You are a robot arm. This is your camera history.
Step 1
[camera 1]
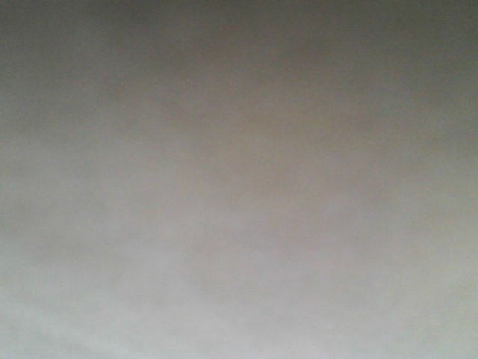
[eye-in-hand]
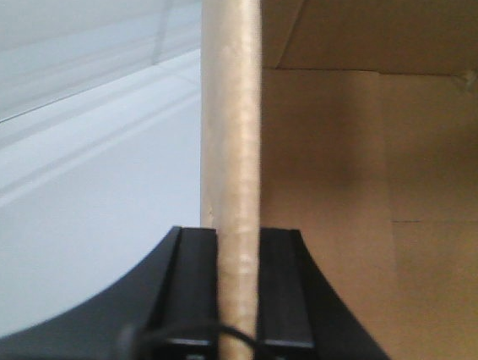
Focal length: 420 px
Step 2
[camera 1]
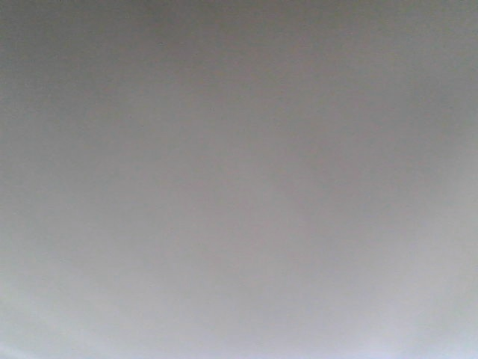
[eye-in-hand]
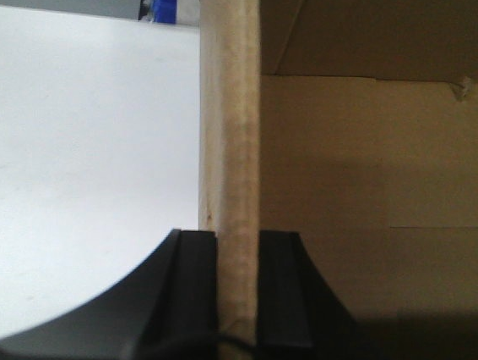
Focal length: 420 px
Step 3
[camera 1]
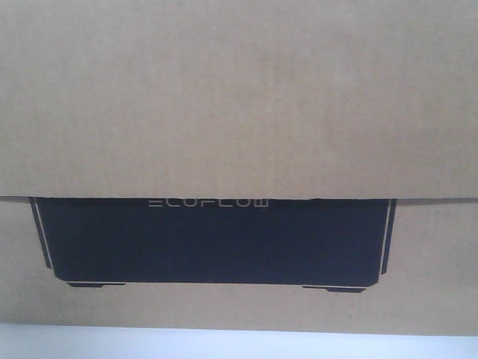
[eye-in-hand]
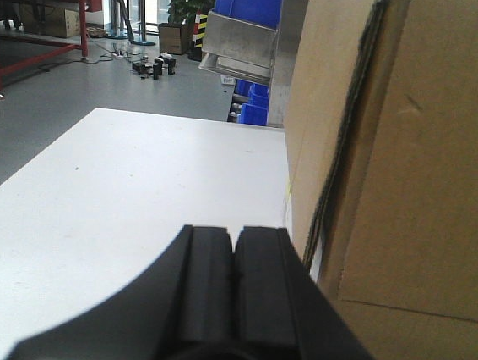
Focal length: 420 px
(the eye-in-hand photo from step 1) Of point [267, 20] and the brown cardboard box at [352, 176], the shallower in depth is point [267, 20].
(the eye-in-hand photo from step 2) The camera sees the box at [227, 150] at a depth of 0.09 m.
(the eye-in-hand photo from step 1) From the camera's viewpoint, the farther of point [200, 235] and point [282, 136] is point [282, 136].
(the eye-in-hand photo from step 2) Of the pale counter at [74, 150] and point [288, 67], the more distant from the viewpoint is the pale counter at [74, 150].
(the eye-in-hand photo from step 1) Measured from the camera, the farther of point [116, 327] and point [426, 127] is point [426, 127].
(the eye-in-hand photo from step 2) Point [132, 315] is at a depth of 0.07 m.
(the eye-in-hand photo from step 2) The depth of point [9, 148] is 0.53 m.
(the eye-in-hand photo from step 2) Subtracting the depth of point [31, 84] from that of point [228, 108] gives -0.54 m.
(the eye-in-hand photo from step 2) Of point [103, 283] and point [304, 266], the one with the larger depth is point [103, 283].
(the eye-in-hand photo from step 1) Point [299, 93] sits 0.35 m from the camera.
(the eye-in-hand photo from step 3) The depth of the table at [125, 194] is 0.52 m.
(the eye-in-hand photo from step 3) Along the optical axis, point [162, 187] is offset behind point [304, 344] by 0.47 m.
